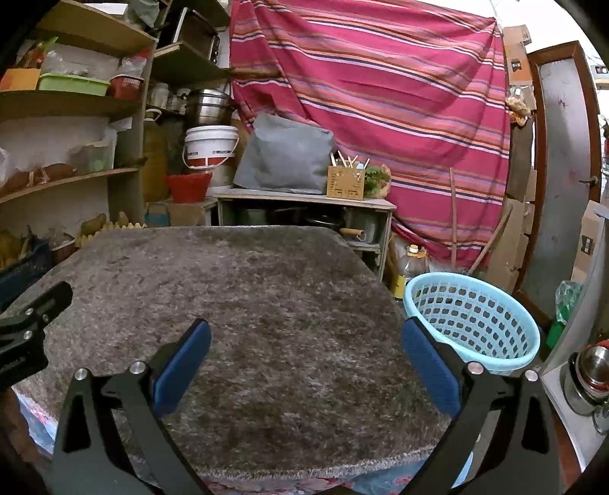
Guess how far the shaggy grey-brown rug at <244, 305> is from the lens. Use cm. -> Around 29.8cm.
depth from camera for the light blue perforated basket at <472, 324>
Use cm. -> Around 37.1cm.
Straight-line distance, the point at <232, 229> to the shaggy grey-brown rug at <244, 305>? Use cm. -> Around 35.7cm.
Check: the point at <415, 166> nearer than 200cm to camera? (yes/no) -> Yes.
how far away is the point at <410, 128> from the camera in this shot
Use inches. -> Around 44.3in.
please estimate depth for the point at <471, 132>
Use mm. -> Around 1074mm.
